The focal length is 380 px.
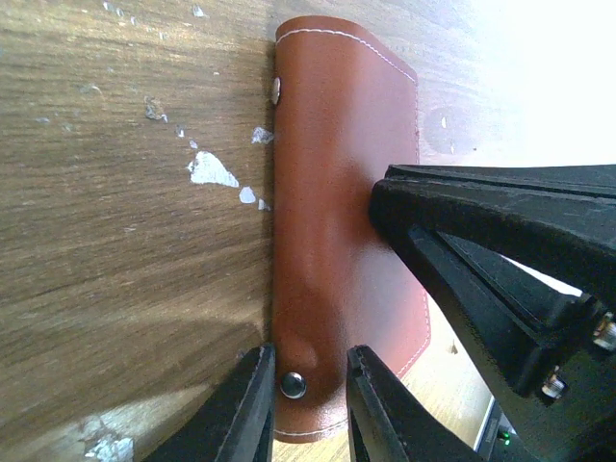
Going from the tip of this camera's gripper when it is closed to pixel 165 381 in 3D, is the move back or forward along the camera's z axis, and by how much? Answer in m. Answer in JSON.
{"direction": "back", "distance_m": 0.020}

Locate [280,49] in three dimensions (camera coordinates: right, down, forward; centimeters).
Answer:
(-0.7, -4.6, 9.4)

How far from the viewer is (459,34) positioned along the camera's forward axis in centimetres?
23.4

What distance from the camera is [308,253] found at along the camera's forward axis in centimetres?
9.3

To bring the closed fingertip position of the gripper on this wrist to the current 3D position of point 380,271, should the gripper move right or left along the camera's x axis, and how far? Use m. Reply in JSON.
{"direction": "right", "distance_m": 0.022}

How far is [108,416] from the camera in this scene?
0.067 meters

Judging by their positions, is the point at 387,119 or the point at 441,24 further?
the point at 441,24

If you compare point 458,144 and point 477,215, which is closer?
point 477,215

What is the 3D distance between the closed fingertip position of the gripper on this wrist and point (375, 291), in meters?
0.032

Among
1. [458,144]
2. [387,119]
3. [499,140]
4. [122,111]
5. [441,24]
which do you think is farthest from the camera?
[499,140]

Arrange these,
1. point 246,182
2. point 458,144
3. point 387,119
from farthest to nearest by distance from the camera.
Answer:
1. point 458,144
2. point 387,119
3. point 246,182

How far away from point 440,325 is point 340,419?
0.145 meters

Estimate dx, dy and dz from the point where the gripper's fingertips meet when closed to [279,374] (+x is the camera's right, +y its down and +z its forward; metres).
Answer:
(-0.008, 0.001, 0.000)

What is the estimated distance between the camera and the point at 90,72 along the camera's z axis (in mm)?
62

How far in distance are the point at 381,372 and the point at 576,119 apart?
571mm

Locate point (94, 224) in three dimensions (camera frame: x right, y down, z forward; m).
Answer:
(-0.036, -0.002, 0.063)

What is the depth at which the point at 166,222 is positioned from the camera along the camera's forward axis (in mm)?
74

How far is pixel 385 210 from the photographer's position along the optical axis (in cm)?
10.6

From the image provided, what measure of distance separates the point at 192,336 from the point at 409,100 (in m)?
0.105

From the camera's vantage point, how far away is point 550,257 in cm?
7.0

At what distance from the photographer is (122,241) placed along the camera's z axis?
6.7 cm

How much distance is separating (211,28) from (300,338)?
0.242 ft

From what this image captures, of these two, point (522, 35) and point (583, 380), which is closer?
point (583, 380)

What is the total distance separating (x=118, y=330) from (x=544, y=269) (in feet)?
0.263

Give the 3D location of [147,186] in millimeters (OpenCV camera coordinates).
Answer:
(-30, -9, 71)

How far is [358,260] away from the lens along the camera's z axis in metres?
0.105

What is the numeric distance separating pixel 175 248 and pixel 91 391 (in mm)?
29
